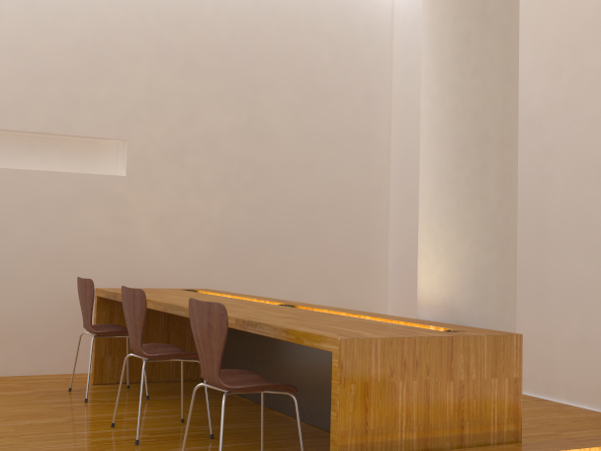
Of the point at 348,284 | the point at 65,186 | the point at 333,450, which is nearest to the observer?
the point at 333,450

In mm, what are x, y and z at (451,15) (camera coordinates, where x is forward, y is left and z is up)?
(3716, -645, 899)

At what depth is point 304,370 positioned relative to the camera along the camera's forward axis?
15.1 ft

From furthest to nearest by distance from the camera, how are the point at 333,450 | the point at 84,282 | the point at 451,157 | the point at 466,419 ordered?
the point at 84,282
the point at 451,157
the point at 466,419
the point at 333,450

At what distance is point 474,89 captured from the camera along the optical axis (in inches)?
145

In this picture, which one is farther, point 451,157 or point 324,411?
point 324,411

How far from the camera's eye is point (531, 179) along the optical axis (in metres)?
5.74

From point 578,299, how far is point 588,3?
5.94 feet

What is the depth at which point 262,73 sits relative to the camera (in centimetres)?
675

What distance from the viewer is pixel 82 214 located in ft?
20.0

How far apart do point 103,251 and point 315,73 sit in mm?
2201

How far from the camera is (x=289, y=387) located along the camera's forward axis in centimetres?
329

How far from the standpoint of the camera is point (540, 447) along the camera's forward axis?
10.1 feet

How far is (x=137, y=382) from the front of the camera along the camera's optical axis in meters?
5.75

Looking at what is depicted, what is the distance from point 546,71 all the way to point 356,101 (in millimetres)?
1867

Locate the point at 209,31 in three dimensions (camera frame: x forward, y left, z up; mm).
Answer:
(6549, 689, 1464)

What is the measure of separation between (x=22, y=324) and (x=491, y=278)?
11.5 ft

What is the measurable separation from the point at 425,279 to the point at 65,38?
3512 mm

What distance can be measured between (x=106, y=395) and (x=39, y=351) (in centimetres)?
96

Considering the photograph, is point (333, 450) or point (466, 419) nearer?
point (333, 450)

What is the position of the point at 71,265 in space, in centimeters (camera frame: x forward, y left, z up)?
(607, 158, -27)

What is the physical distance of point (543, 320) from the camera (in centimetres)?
561

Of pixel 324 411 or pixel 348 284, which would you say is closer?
pixel 324 411
